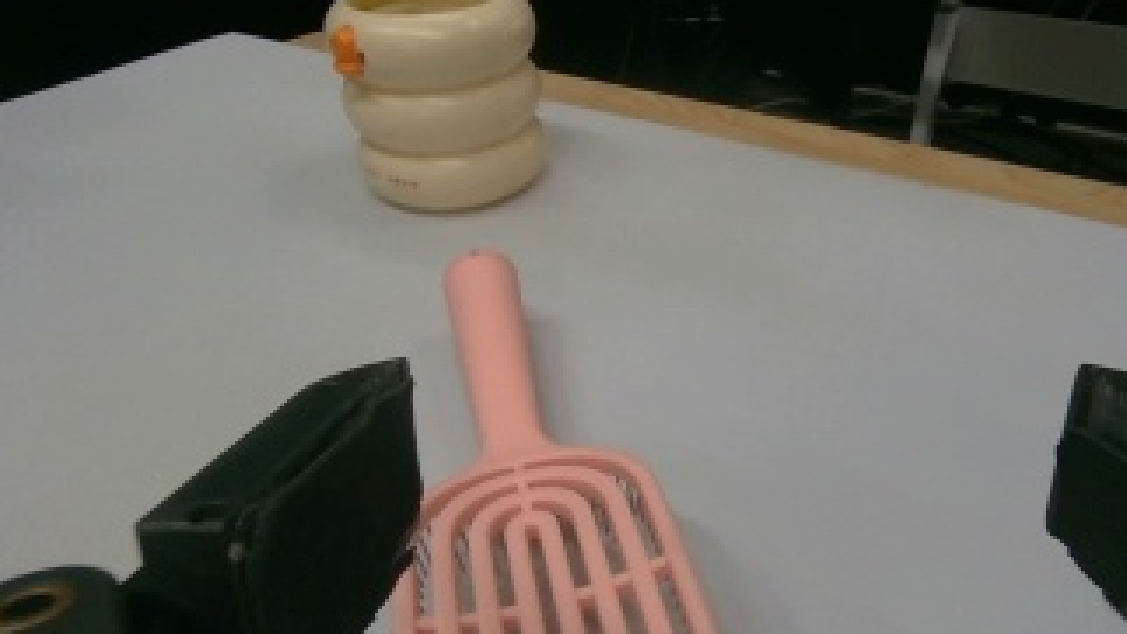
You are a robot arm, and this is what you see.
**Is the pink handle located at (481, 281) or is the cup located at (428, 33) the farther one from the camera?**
the cup

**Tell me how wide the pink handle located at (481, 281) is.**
2.3 cm

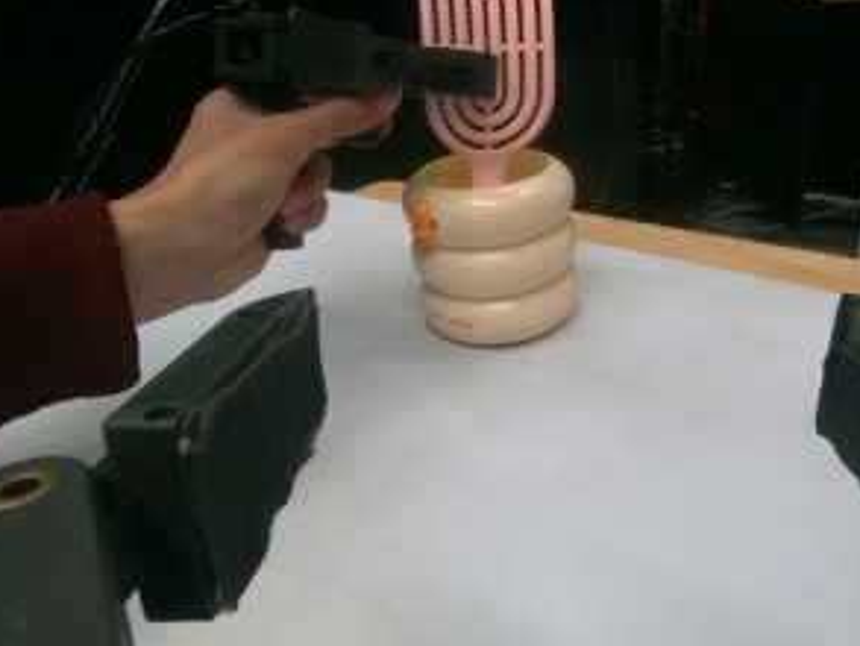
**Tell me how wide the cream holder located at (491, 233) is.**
9.6 cm

